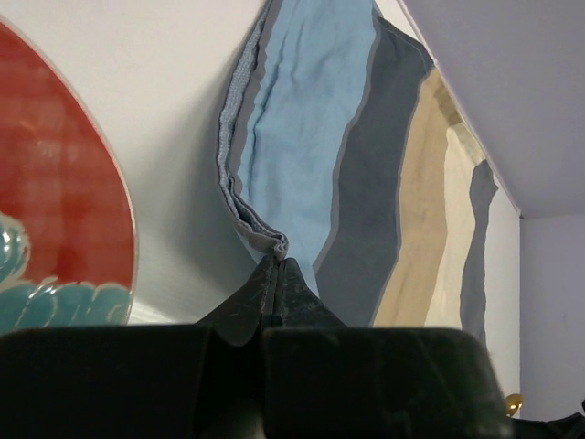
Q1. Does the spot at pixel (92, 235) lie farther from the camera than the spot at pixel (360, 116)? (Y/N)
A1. N

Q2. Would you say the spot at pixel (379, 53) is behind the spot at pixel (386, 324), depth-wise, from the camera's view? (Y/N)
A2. Y

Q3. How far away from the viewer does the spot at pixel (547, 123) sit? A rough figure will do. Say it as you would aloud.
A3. sixty-four centimetres

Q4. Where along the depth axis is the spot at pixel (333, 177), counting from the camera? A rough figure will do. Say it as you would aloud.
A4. thirty-two centimetres

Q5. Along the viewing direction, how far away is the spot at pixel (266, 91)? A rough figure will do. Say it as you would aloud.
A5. twenty-seven centimetres

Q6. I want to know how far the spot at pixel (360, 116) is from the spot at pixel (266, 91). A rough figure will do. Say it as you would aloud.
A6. thirteen centimetres

